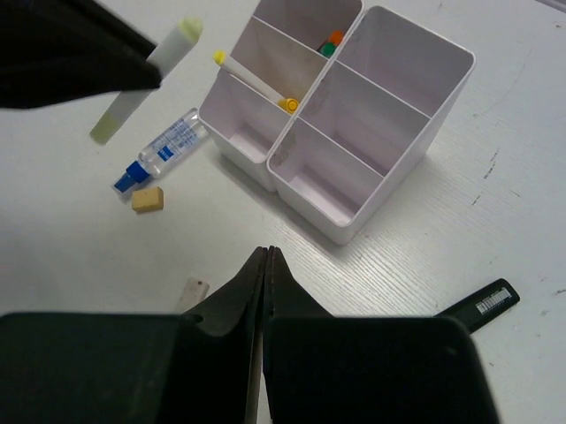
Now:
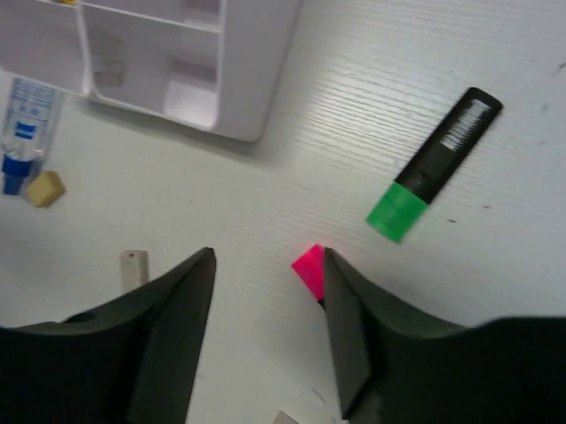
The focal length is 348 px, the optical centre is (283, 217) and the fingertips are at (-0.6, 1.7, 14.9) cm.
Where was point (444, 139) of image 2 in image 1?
[478, 304]
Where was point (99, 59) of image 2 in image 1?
[281, 147]
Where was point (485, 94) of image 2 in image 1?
[510, 287]
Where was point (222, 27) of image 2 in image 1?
[387, 177]
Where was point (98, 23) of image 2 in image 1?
[294, 129]
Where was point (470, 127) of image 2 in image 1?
[496, 303]
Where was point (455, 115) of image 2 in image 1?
[488, 291]
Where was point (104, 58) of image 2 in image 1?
[283, 148]
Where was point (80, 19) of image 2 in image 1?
[291, 124]
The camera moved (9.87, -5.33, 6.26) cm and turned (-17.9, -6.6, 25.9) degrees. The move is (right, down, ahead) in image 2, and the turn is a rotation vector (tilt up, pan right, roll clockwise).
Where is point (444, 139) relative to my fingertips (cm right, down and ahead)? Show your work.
Same point in image 1: (478, 304)
Lens distortion: small
Without the rotation = (478, 304) rotated by (17.9, 6.6, -25.9) degrees = (532, 88)
Disparity in x = 532 - 444 = 88 px
Pixels from centre = 532 - 283 = 249 px
Depth = (focal length * move right - pixels from centre * move ahead) / disparity = (348 * 9.87 - 249 * 6.26) / 88 = (3434.76 - 1558.74) / 88 = 1876.02 / 88 = 21.3 cm
Right of the camera = (x - centre x) * depth / focal length = (444 - 283) * 21.3 / 348 = 9.9 cm
Down from the camera = (y - centre y) * depth / focal length = (139 - 217) * 21.3 / 348 = -4.8 cm
Offset = (right, down, depth) - fingertips = (9.9, -4.8, 21.3) - (-0.6, 1.7, 14.9) = (10.5, -6.5, 6.4) cm
Between the fingers? no
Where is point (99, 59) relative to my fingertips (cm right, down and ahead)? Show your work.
Same point in image 1: (281, 147)
Lens distortion: small
Without the rotation = (281, 147) rotated by (17.9, 6.6, -25.9) degrees = (262, 26)
Disparity in x = 262 - 99 = 163 px
Pixels from centre = 262 - 283 = -21 px
Depth = (focal length * move right - pixels from centre * move ahead) / disparity = (348 * 9.87 - (-21) * 6.26) / 163 = (3434.76 - (-131.46)) / 163 = 3566.22 / 163 = 21.9 cm
Right of the camera ≈ -11.8 cm
Down from the camera ≈ -10.0 cm
Offset = (right, down, depth) - fingertips = (-11.8, -10.0, 21.9) - (-0.6, 1.7, 14.9) = (-11.2, -11.7, 7.0) cm
Between the fingers? no
